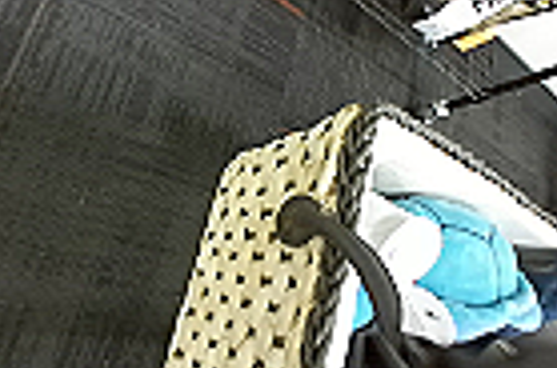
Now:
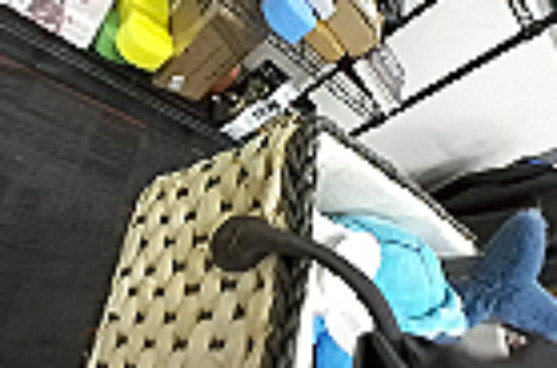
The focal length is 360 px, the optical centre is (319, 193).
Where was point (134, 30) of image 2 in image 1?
out of view
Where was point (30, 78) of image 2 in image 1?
out of view
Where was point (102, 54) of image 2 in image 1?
out of view
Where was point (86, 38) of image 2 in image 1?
out of view
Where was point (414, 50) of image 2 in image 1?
out of view
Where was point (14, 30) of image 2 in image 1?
out of view
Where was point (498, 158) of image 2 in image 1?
out of view
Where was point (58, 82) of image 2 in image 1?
out of view
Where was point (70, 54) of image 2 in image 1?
out of view
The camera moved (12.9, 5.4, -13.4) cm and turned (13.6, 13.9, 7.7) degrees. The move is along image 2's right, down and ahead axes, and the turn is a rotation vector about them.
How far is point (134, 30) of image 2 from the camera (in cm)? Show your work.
Match in image 1: out of view, so can't triangulate
Depth: about 87.9 cm
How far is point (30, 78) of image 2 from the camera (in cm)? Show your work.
Match in image 1: out of view, so can't triangulate
Depth: about 75.7 cm
